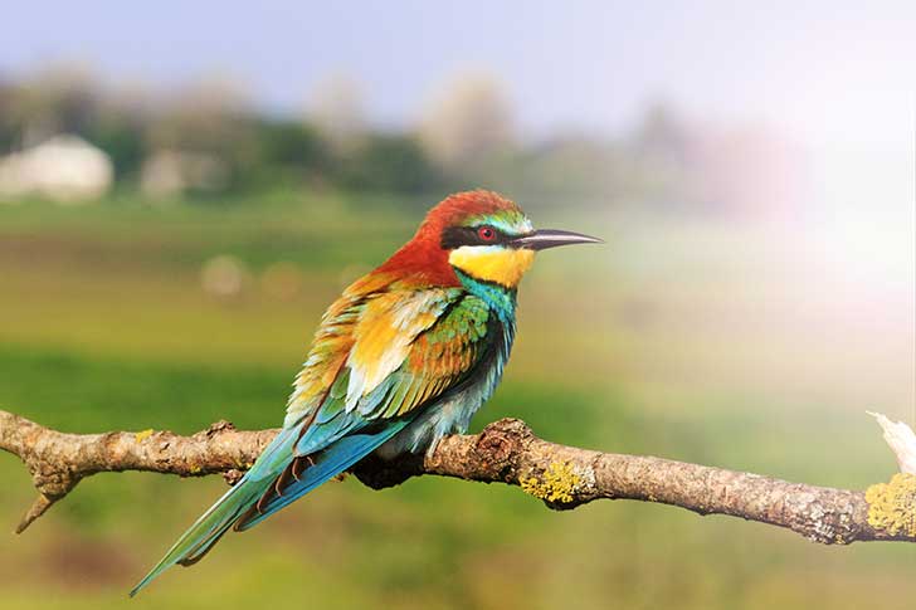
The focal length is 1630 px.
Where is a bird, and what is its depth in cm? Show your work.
Location: (394, 360)
Edge pixels: (134, 594), (530, 220)
Span in pixels = sqrt((530 - 134)^2 + (594 - 220)^2) = 545 px
Actual span ≈ 22.5 cm
Depth = focal length * actual span / span in pixels = 1630 * 22.5 / 545 = 67.3 cm
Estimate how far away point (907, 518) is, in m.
0.538
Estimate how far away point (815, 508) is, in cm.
54.4
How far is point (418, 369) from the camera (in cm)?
67.3
